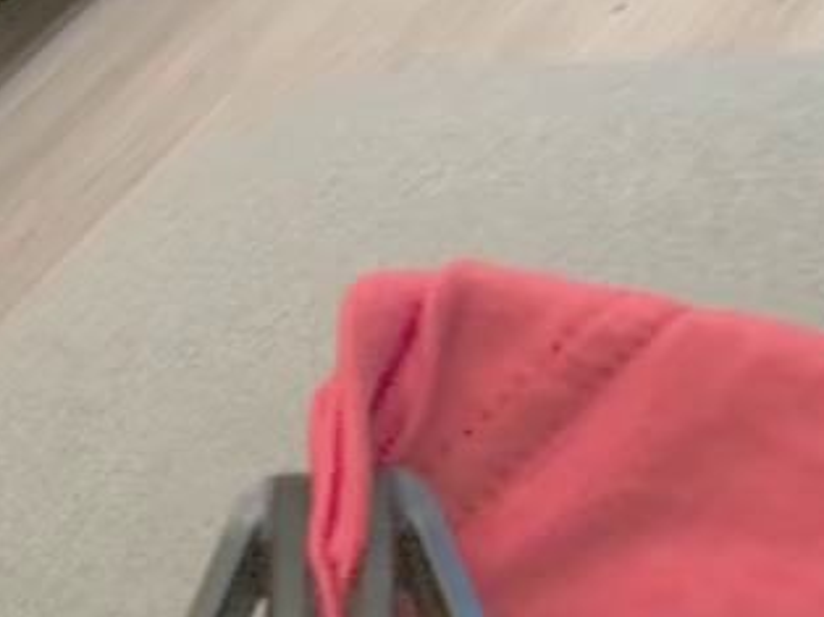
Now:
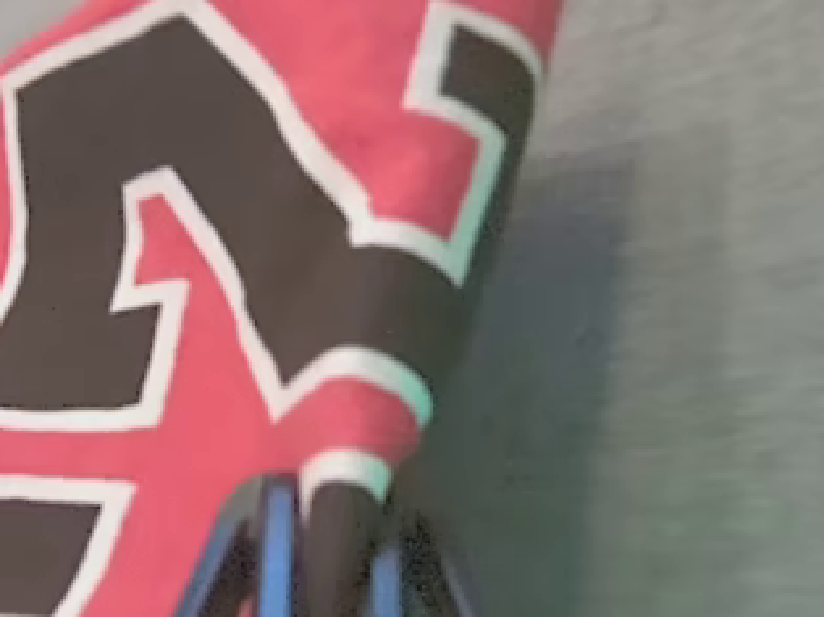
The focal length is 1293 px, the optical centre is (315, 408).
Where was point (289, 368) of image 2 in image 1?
out of view
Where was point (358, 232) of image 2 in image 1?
out of view
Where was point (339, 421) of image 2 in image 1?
out of view
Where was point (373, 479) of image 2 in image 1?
out of view
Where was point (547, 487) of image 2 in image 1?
out of view
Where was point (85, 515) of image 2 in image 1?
out of view
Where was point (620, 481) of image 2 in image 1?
out of view
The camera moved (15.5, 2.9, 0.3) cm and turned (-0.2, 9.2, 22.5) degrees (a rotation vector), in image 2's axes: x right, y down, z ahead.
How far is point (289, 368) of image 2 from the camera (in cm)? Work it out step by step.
In image 1: out of view, so can't triangulate
Estimated depth: about 10.0 cm
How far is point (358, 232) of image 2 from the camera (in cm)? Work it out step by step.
In image 1: out of view, so can't triangulate
Estimated depth: about 10.0 cm
